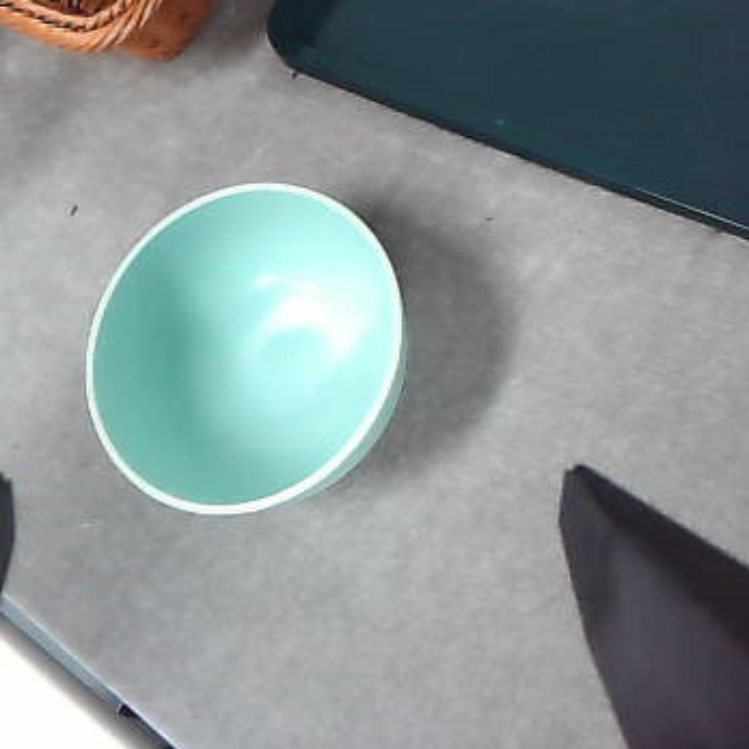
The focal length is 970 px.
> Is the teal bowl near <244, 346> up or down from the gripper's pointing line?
down
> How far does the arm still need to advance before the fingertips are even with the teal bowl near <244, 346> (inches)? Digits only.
9.9
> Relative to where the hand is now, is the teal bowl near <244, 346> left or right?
left
